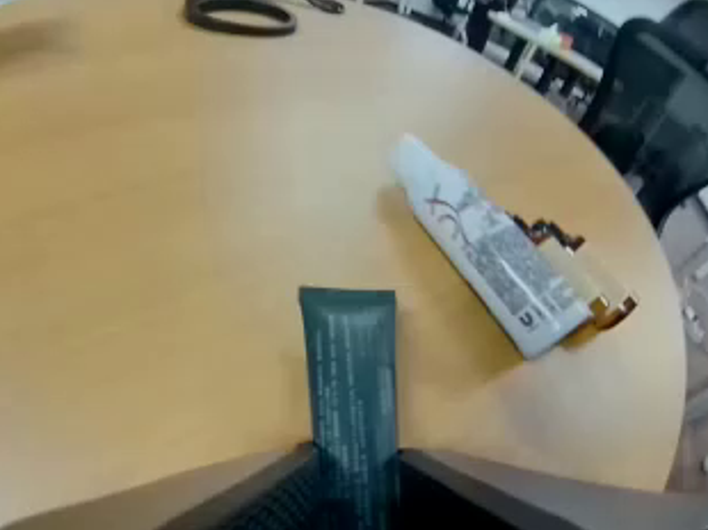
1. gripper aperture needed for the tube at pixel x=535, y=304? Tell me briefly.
The real-world width of the tube at pixel x=535, y=304 is close to 4.0cm.
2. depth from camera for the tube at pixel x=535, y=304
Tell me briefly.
The depth of the tube at pixel x=535, y=304 is 15.9cm.
